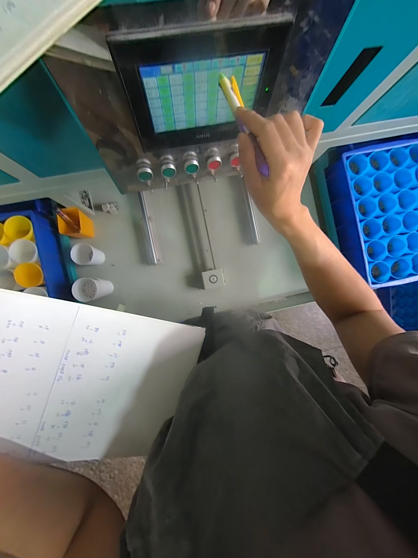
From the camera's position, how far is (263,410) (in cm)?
20.4

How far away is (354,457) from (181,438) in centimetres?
15.2

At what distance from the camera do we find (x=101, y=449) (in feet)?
1.009

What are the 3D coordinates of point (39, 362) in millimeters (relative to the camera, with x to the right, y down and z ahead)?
(-213, 106, 270)

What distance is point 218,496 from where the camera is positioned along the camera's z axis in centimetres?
17.3

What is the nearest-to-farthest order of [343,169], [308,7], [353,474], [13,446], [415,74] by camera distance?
[353,474] < [308,7] < [13,446] < [415,74] < [343,169]

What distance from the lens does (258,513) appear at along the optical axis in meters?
0.154

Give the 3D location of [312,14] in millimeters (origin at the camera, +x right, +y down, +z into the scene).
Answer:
(115, -294, 238)

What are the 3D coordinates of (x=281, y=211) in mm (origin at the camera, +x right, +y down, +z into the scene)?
(93, -87, 275)

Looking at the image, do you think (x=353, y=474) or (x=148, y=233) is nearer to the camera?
(x=353, y=474)

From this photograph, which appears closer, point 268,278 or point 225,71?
point 225,71

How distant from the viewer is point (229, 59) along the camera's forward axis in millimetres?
258

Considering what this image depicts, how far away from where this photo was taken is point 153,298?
0.724m

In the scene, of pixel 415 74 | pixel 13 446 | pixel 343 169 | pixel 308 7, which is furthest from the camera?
pixel 343 169

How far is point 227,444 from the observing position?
0.199m

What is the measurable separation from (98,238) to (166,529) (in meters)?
0.733

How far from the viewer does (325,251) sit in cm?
30.5

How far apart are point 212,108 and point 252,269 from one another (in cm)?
51.9

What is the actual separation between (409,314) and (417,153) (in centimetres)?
103.4

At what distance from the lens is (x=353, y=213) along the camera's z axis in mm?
631

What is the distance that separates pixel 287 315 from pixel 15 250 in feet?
4.336

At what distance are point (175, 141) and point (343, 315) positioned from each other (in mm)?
383

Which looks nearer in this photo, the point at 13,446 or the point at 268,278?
the point at 13,446
